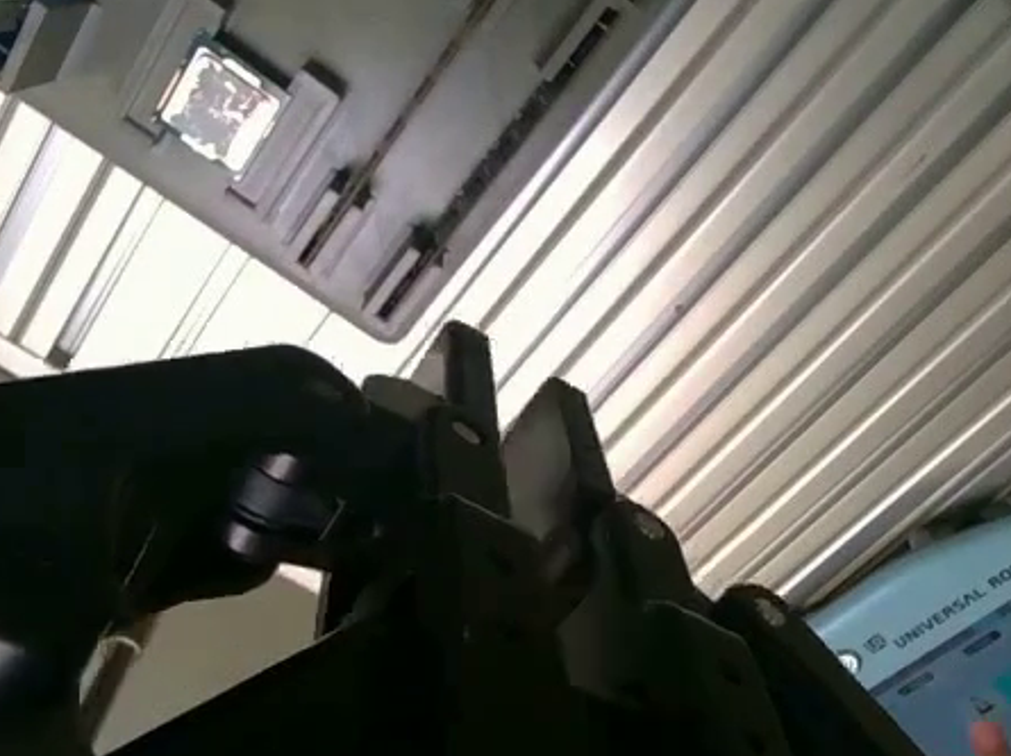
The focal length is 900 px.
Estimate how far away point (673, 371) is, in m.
0.381
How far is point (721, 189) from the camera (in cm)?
34.5
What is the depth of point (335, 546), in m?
0.111
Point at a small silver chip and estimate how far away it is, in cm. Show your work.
Location: (221, 107)
Endpoints: (176, 78), (264, 137)
Size in pixels = √((264 − 176)² + (137 − 78)²) = 106 px
Actual size ≈ 3.6 cm
Depth = focal length × actual size / size in pixels = 900 × 3.6 / 106 = 30.6 cm
